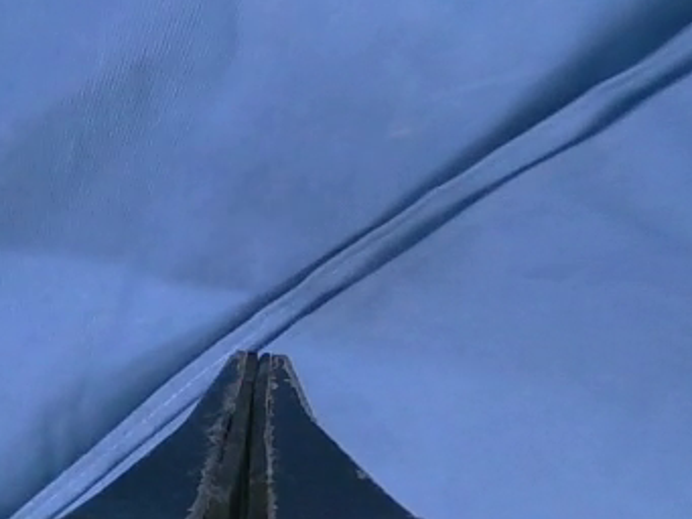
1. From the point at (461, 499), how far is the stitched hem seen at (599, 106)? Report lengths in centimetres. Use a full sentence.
Between the point at (461, 499) and the stitched hem seen at (599, 106), the distance is 9.8 centimetres.
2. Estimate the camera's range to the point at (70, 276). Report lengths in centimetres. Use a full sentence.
Seen from the camera, the point at (70, 276) lies at a depth of 16.3 centimetres.
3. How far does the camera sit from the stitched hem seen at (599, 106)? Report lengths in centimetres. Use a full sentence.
The stitched hem seen at (599, 106) appears at a camera distance of 14.5 centimetres.
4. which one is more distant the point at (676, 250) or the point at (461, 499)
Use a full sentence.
Between the point at (461, 499) and the point at (676, 250), the one that lies farther from the camera is the point at (461, 499).
